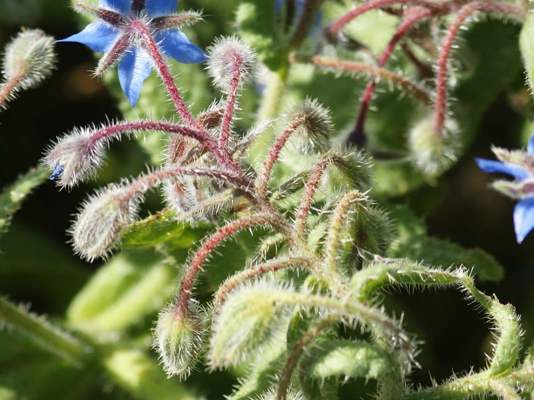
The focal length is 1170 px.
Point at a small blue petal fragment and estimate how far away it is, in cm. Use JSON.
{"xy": [95, 36], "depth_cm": 20.5}
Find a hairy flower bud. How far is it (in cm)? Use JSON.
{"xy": [242, 323], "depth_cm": 17.2}
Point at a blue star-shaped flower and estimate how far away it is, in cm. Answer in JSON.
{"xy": [137, 25], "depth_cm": 20.3}
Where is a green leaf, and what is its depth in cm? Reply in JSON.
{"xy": [262, 2], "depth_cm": 23.2}
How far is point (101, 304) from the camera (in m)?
0.27
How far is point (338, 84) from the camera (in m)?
0.27
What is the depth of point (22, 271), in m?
0.28
